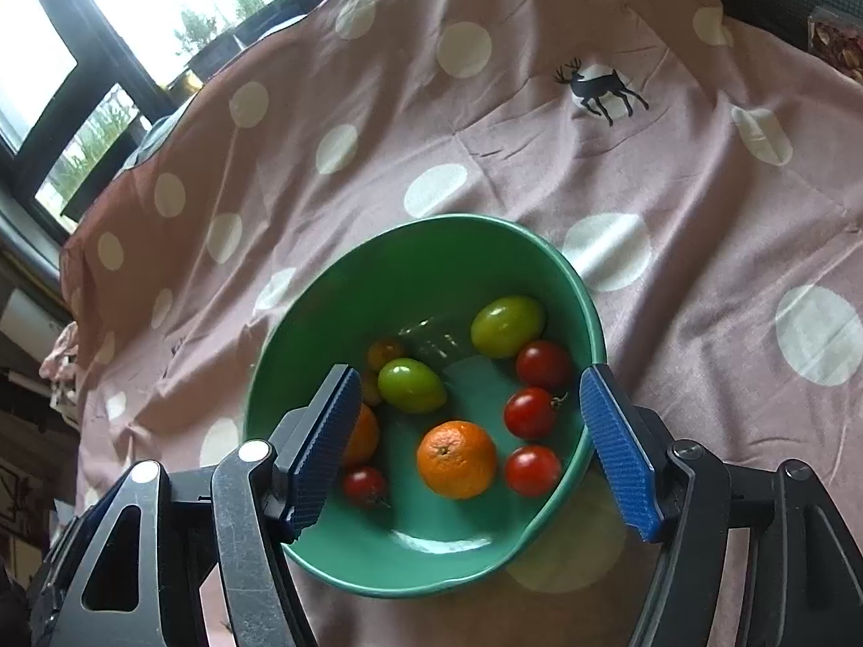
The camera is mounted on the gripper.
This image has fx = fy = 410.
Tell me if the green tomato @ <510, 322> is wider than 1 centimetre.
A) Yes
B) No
A
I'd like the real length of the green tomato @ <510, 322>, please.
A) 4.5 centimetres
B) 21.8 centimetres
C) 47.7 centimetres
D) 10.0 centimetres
A
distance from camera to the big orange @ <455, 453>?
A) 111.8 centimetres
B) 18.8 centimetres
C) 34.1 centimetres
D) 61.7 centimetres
B
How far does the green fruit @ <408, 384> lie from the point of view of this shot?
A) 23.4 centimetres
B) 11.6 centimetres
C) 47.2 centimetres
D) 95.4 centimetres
A
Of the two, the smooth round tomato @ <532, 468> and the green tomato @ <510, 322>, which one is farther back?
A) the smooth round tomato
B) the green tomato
B
